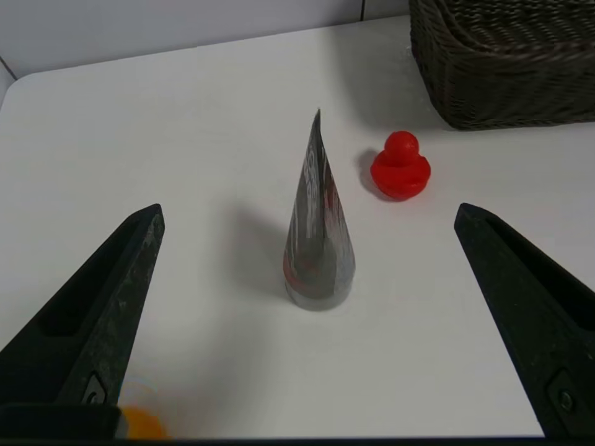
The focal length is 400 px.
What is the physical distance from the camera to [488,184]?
0.338 meters

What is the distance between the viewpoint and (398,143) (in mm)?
307

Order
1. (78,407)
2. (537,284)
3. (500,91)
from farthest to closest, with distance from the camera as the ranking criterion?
(500,91) → (537,284) → (78,407)

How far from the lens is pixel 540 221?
321mm

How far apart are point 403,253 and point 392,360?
8.1 centimetres

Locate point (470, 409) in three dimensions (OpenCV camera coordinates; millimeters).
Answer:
(108, 117, 256)

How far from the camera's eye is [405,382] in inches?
10.39

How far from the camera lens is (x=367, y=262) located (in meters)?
0.306

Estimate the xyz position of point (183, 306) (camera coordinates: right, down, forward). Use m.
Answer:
(-0.085, 0.062, 0.293)

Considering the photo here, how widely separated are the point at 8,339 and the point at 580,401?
0.342 meters

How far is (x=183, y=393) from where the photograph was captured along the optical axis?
26.3 cm

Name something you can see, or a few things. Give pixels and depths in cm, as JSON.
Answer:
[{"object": "tube", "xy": [319, 248], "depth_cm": 22.1}]

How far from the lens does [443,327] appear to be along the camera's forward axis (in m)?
0.281

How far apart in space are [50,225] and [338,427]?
0.283 m

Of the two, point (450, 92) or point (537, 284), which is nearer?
point (537, 284)

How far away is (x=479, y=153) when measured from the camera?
355 millimetres

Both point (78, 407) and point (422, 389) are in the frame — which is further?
point (422, 389)

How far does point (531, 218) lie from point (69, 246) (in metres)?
0.374
